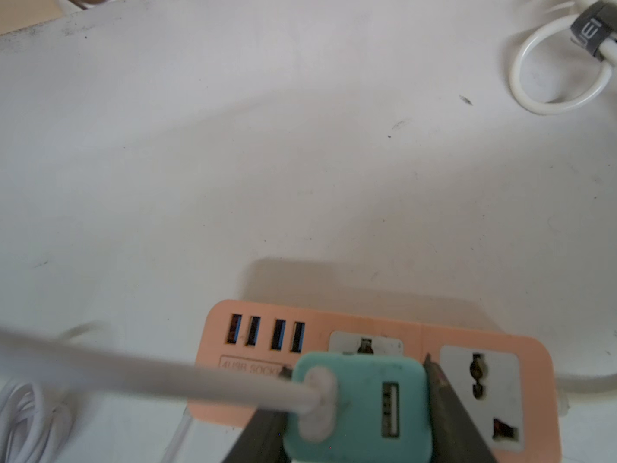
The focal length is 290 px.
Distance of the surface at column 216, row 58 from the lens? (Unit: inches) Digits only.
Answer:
10.5
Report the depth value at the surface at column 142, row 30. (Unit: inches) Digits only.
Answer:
11.9
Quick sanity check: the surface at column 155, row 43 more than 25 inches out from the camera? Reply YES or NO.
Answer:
NO
